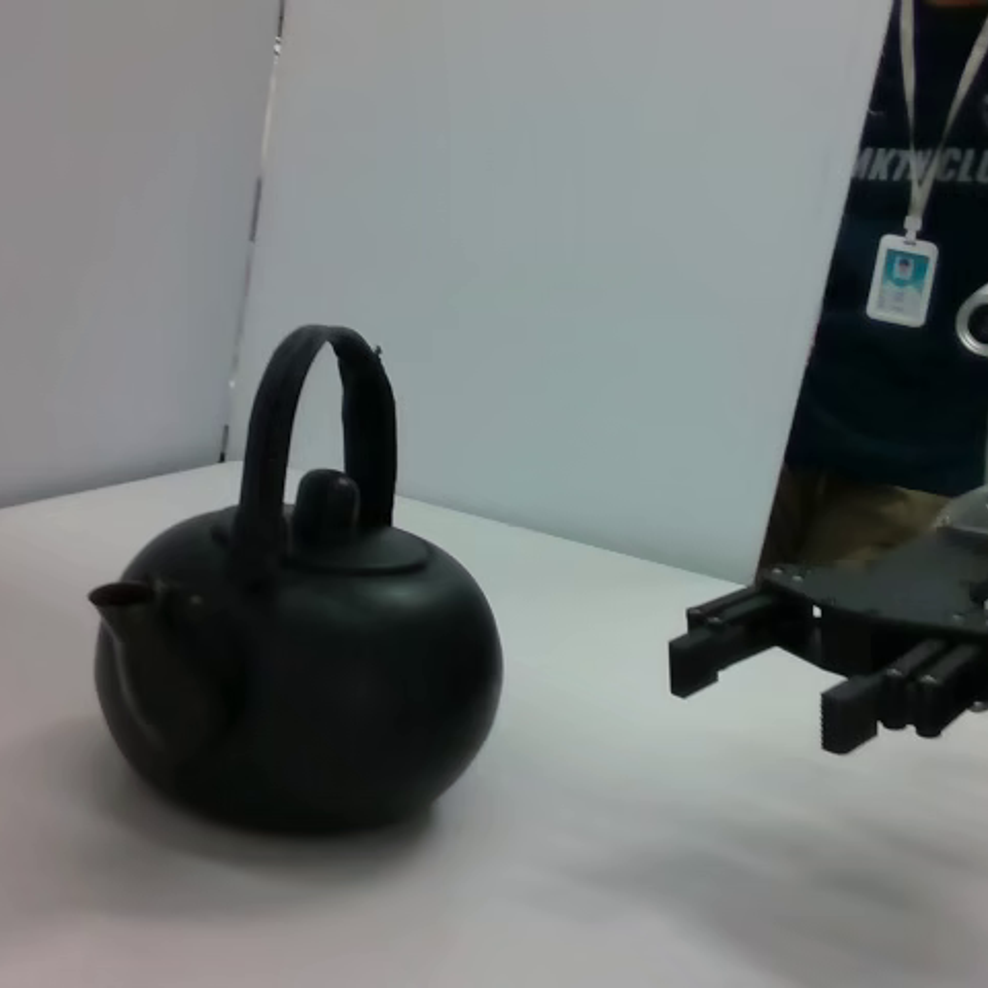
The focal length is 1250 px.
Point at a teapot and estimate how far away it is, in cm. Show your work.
Position in the image: (299, 663)
Edges: (96, 686), (426, 542)
Size in pixels = sqrt((426 - 96)^2 + (686 - 542)^2) = 360 px
True size ≈ 11.2 cm
Distance = focal length * true size / size in pixels = 1250 * 11.2 / 360 = 38.9 cm
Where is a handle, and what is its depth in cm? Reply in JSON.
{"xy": [369, 396], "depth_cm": 43.1}
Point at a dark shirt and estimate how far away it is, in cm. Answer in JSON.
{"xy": [894, 402], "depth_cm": 137.8}
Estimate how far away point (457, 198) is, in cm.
85.8
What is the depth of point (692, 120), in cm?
80.7
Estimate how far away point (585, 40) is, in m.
0.82
